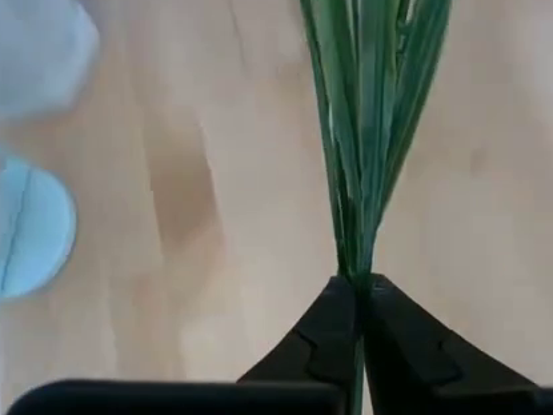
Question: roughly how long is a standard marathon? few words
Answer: About 42.2 km

Question: What is the depth value of the green stems near (353,260) in metres?
Answer: 0.10

Question: Distance of the spot at pixel (213,216) from the lens in metres?
Answer: 0.33

Question: Which sits further from the lens, the spot at pixel (451,236) or the spot at pixel (383,166)?
Answer: spot at pixel (451,236)

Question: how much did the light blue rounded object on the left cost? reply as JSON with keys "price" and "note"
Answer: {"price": null, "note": "can't tell the price from the photo"}

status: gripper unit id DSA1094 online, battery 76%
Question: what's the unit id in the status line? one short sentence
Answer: The unit id is DSA1094.

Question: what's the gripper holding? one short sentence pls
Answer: The black gripper is holding a bunch of long green stems or leaves between its fingers.

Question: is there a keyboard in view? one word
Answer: No

